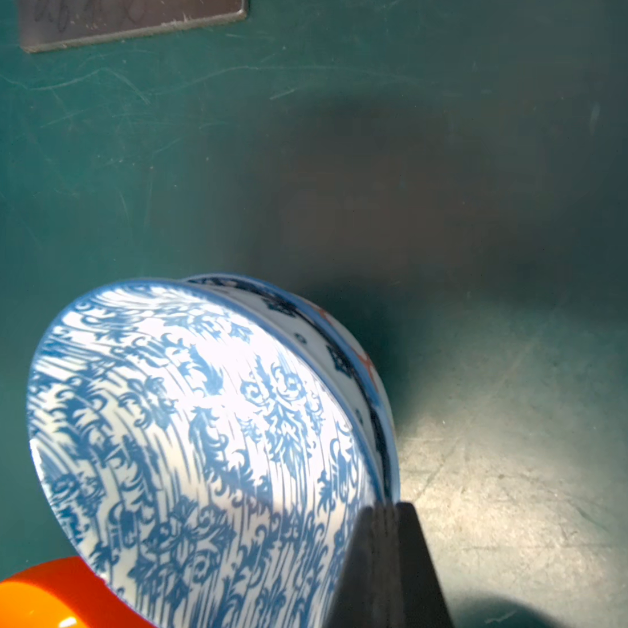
[request] I want to know how far the blue-and-white bowl at 202,458 is from the camera.
[reply] 15.1 cm
[request] Does the end effector need a leftward or rightward shift to align with the blue-and-white bowl at 202,458?
[reply] Left
